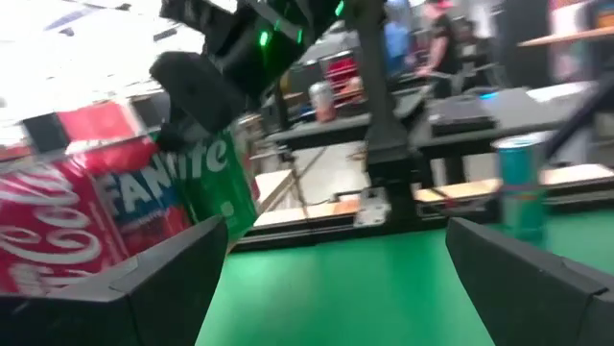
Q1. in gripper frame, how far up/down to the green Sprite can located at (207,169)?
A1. Down 40 mm.

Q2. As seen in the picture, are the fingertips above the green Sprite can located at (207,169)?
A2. No.

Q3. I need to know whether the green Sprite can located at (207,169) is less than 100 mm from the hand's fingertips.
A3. No.

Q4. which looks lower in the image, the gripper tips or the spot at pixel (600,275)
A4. The spot at pixel (600,275).

